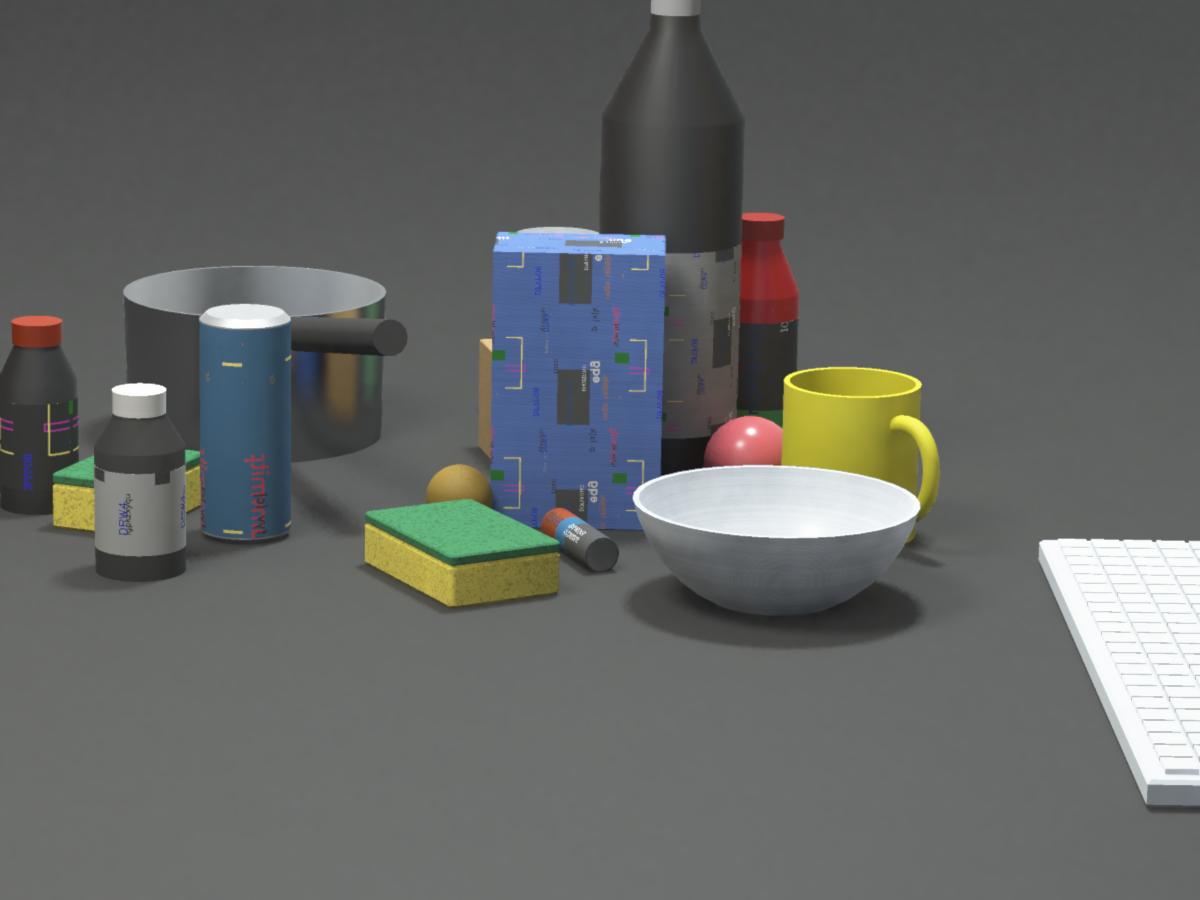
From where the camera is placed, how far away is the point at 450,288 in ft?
9.706

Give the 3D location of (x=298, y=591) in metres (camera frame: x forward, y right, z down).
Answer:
(2.118, -0.169, 0.079)

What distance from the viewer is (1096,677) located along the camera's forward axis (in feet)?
6.429

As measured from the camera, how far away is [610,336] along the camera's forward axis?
2230 mm

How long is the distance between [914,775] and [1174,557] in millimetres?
390

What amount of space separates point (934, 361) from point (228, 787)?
105.6 centimetres

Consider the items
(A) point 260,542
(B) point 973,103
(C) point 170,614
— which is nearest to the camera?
(C) point 170,614

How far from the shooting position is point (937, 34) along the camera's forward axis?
4495 millimetres

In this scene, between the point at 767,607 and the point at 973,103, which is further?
the point at 973,103

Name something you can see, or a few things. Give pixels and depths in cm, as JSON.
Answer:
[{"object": "box", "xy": [576, 374], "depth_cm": 223.6}, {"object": "bottle", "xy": [36, 416], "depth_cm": 225.3}]

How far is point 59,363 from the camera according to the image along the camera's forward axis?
2258 millimetres

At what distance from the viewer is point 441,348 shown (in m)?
2.744

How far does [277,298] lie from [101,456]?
43.6 centimetres

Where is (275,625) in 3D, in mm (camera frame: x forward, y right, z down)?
(2052, -176, 95)

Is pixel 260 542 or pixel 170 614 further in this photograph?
pixel 260 542

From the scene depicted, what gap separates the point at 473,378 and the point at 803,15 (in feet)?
6.823

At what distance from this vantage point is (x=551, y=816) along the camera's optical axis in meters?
1.759

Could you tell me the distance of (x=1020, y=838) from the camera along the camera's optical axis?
1.742 m
